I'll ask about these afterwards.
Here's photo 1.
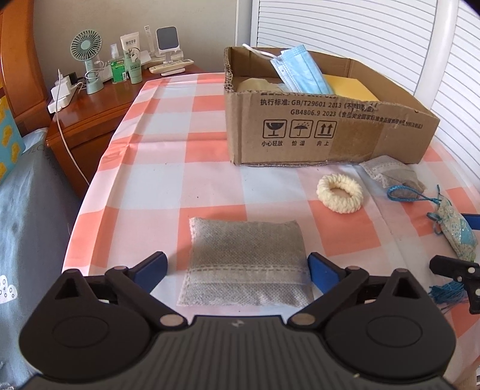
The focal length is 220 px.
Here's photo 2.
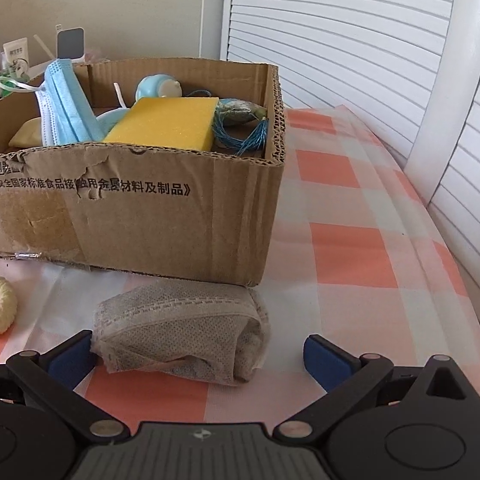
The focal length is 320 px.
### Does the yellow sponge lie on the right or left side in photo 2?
left

